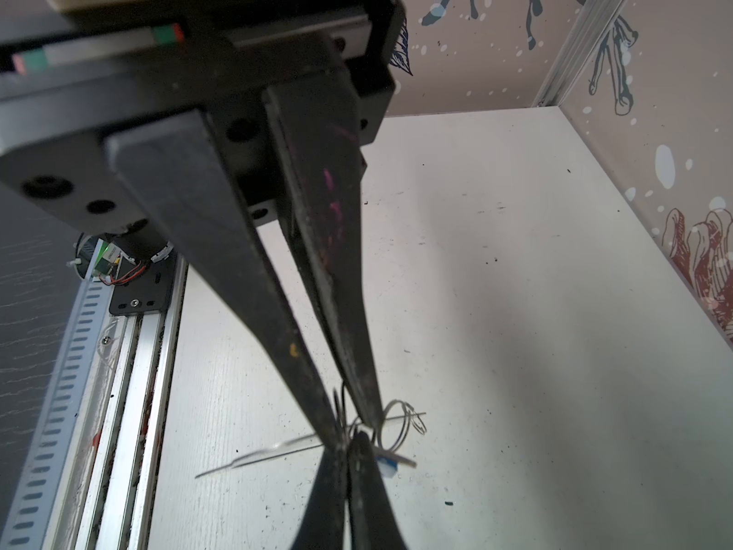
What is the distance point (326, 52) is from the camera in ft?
0.226

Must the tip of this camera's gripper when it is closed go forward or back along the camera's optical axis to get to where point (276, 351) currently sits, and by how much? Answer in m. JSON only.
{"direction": "back", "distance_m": 0.025}

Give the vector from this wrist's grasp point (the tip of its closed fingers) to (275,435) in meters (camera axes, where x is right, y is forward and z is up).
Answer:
(-0.095, 0.244, -0.116)

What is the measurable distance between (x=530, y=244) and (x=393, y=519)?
49.4 cm

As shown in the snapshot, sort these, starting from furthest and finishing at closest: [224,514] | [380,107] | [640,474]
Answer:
[640,474] > [224,514] > [380,107]

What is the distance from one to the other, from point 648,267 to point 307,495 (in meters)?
0.547

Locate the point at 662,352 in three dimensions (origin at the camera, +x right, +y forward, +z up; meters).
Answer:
(0.375, 0.420, -0.092)

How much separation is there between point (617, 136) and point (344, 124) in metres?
0.714

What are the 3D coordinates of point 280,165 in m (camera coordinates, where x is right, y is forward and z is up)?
(-0.020, 0.070, 0.024)

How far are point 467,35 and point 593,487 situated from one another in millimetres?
671

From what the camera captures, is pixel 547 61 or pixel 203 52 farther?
pixel 547 61

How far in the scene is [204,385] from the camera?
1.167 ft

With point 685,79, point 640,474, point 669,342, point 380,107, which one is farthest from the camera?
point 685,79

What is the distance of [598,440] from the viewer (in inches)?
14.32

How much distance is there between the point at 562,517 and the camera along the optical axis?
1.072ft

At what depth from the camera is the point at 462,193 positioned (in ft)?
1.725

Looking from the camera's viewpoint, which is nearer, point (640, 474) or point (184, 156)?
point (184, 156)

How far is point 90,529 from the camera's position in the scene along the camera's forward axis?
287 mm

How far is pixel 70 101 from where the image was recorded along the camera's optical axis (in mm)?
52

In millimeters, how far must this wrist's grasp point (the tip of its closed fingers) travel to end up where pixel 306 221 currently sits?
66

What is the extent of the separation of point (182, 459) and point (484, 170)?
1.922 ft

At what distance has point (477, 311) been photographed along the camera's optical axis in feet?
1.400

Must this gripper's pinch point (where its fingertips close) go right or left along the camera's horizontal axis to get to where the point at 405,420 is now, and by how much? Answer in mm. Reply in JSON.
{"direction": "right", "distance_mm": 50}

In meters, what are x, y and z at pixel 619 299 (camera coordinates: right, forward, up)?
(0.349, 0.452, -0.031)

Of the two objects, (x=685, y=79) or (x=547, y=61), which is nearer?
(x=685, y=79)

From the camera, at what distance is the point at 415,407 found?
14.33 inches

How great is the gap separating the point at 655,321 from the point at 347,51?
54.1 centimetres
